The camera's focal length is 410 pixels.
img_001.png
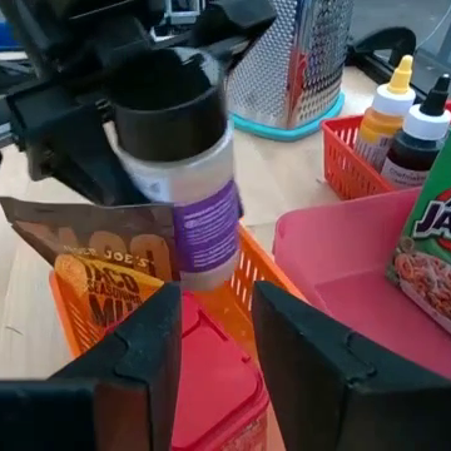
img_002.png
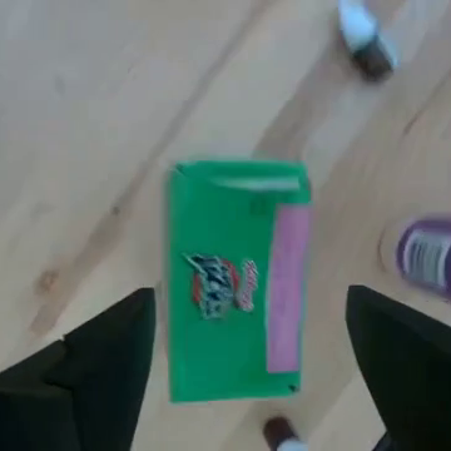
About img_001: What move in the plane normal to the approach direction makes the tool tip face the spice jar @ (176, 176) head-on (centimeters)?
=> 1.0 cm to the left, 1.8 cm up
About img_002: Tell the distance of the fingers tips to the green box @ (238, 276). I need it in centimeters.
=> 1.5 cm
